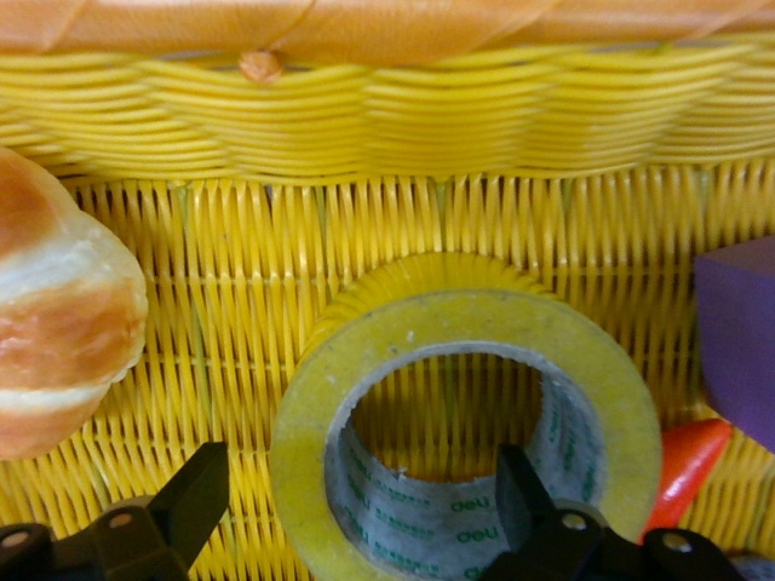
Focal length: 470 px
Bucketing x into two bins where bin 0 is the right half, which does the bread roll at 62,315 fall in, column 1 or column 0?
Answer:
column 1
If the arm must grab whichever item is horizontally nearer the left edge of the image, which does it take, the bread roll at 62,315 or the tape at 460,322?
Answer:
the bread roll
